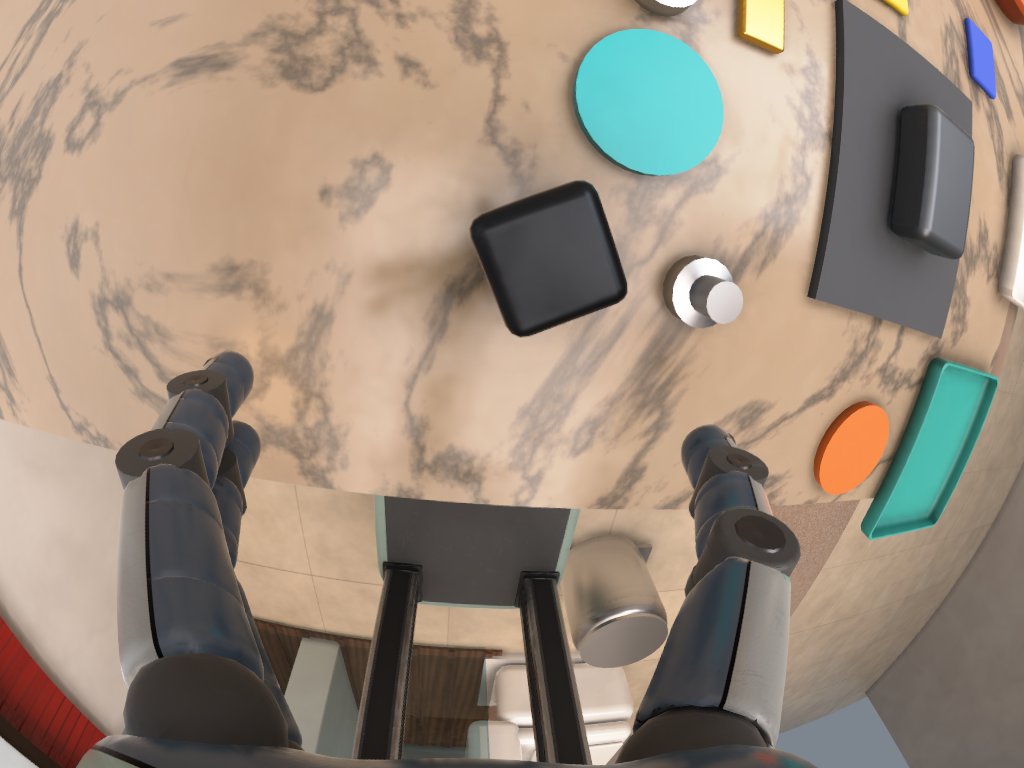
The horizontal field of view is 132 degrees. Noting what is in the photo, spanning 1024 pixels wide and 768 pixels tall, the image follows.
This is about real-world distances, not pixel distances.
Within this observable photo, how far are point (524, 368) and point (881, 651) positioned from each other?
417.0 centimetres

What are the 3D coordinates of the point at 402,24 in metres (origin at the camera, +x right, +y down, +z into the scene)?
(-0.052, -0.169, 0.158)

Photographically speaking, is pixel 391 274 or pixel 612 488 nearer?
pixel 391 274

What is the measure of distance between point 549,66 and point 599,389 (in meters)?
0.17

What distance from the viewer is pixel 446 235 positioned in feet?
0.65

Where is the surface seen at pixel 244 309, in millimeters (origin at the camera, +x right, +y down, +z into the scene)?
(-141, -39, 204)

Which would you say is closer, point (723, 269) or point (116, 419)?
point (723, 269)

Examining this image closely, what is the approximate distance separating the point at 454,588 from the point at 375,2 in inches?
46.02

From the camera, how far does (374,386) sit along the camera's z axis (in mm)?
225

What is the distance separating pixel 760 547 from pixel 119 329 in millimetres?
323

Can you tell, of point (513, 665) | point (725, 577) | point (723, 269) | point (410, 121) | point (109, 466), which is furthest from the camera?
point (513, 665)

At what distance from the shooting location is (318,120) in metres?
0.17

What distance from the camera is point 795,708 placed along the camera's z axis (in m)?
2.34

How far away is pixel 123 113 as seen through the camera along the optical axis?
0.15 m

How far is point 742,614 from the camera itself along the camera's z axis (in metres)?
0.06

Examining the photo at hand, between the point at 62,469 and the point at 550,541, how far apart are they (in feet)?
4.70

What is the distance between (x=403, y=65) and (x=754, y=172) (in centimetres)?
18.5

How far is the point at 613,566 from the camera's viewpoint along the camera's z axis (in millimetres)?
1224

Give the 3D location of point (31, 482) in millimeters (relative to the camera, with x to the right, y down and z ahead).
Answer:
(-1305, 268, 678)

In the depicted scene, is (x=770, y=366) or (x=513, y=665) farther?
(x=513, y=665)

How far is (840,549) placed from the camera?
1.57 meters

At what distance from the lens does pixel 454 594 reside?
1081 millimetres

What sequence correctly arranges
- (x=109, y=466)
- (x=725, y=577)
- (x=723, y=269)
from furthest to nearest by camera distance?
(x=109, y=466), (x=723, y=269), (x=725, y=577)
